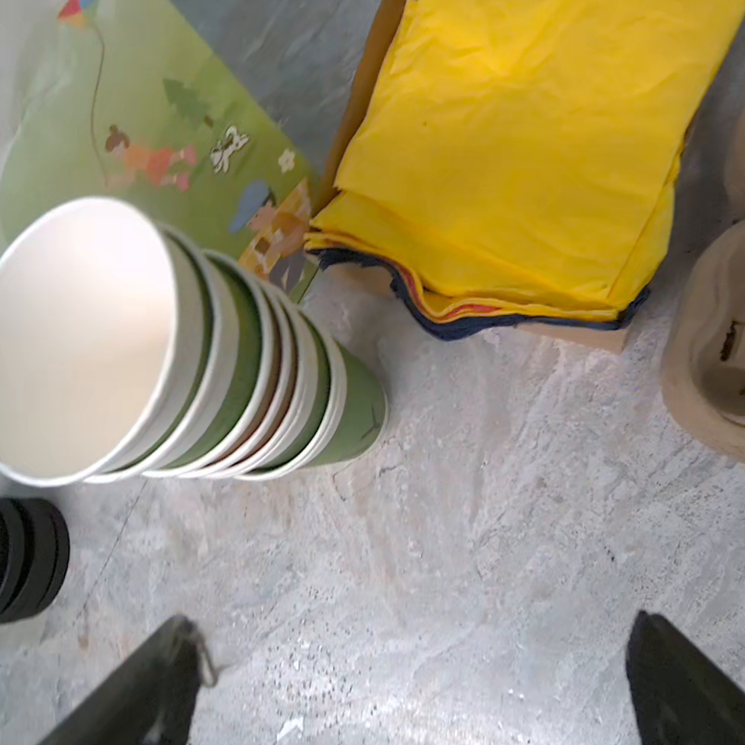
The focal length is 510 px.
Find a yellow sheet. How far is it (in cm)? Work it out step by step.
Location: (509, 165)
Edges: (391, 49), (679, 149)
Size in the image = √((679 − 391)² + (149 − 49)²) = 305 px
Actual size ≈ 20.1 cm
Distance from the camera = focal length × actual size ÷ size in the image = 510 × 20.1 ÷ 305 = 33.6 cm
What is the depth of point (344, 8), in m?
0.455
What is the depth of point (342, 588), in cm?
34.6
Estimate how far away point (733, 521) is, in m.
0.290
